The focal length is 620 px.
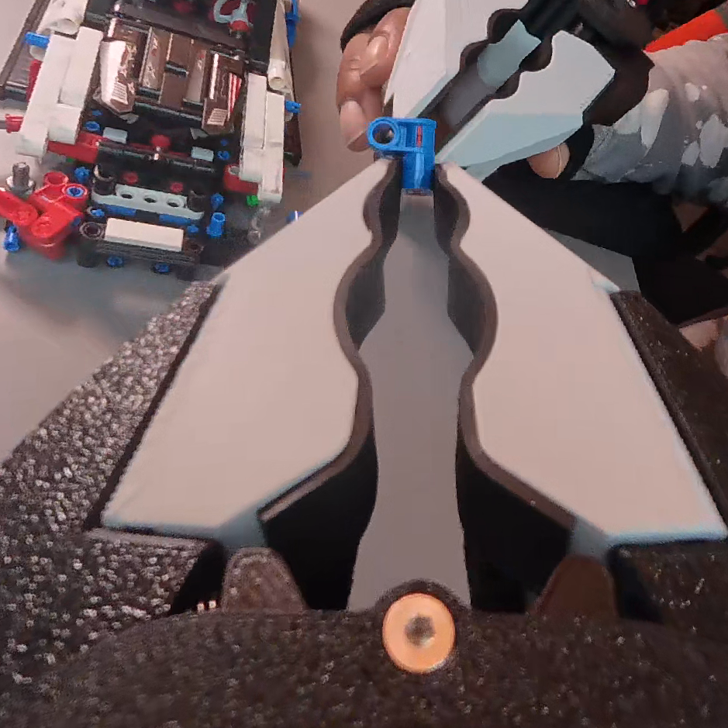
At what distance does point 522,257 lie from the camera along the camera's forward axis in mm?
99

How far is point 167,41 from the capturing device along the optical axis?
0.777 ft

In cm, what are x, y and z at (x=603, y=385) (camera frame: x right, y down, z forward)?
(3.1, 0.2, 7.9)

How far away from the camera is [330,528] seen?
7.8 centimetres

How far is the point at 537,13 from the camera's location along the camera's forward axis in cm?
20.4

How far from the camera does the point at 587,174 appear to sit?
0.370m

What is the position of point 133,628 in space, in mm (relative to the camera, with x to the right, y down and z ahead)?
(-20, 22, 64)

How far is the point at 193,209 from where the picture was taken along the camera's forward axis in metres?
0.236

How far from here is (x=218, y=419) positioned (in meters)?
0.080

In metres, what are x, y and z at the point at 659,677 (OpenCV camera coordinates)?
(0.024, 0.024, 0.053)

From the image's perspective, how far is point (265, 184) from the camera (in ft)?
0.787

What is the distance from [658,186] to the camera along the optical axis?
393 mm
